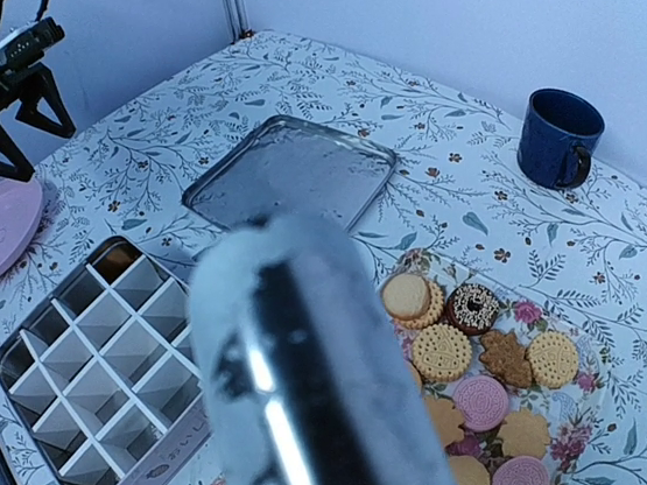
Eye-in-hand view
camera depth of the spot at pixel column 168, row 69 = 700mm
camera depth of the spot at pixel column 541, row 58 = 420mm
camera depth of the spot at pixel column 175, row 251 = 388mm
camera depth of the spot at pixel column 22, row 447 = 258mm
camera depth of the spot at pixel column 226, row 37 = 764mm
camera depth of the spot at pixel column 422, row 237 = 374mm
